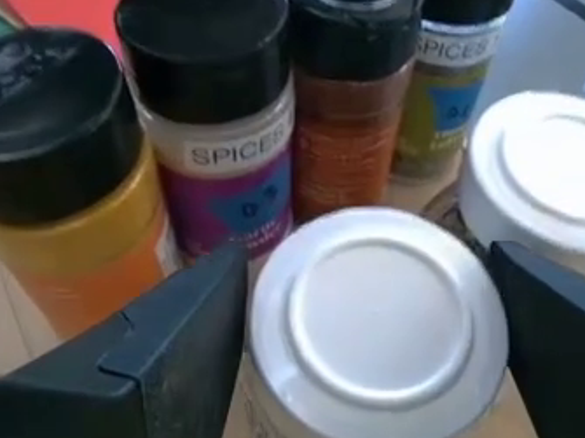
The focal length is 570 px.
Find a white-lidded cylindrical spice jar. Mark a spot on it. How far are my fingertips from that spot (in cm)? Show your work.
Where the fingertips would meet: at (373, 263), depth ≈ 10.9 cm
White-lidded cylindrical spice jar: at (364, 320), depth ≈ 9.0 cm
Ahead = object depth - fingertip depth = 9.0 - 10.9 = -1.9 cm
Right of the fingertips ≈ -0.3 cm
Down from the fingertips ≈ 0.6 cm
Total distance = √(ahead² + right² + down²) = √((-1.9)² + (-0.3)² + 0.6²) = 2.0 cm
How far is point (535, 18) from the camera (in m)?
1.779
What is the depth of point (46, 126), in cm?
11.7
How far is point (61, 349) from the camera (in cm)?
6.5
